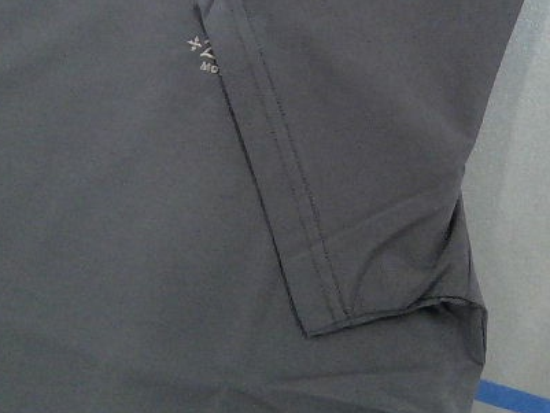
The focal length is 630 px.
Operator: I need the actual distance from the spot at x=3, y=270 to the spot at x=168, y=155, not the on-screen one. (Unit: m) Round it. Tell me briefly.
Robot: The distance from the spot at x=3, y=270 to the spot at x=168, y=155 is 0.10 m.
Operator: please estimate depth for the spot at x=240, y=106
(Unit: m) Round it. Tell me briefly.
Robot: The spot at x=240, y=106 lies at roughly 0.31 m from the camera.
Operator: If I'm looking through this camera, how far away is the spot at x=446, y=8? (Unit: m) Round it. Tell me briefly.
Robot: The spot at x=446, y=8 sits 0.29 m from the camera.
